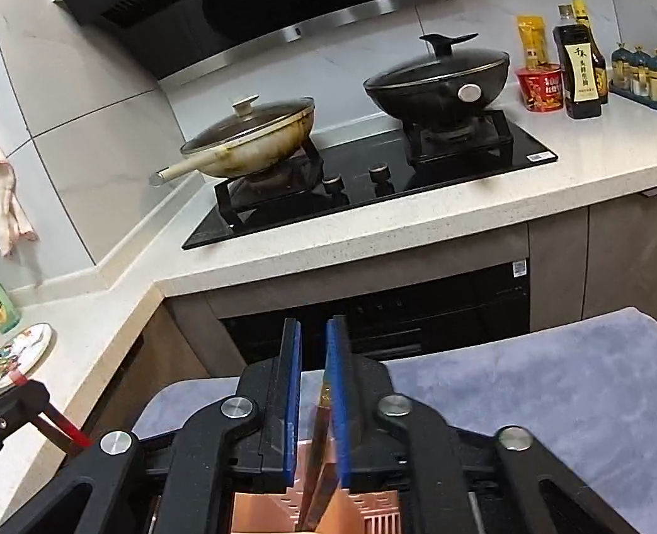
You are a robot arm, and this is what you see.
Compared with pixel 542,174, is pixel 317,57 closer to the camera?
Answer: No.
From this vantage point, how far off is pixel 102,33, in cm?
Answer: 77.8
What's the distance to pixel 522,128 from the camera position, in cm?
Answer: 74.6
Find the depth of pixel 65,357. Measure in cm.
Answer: 55.4
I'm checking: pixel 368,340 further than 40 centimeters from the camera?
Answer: Yes.
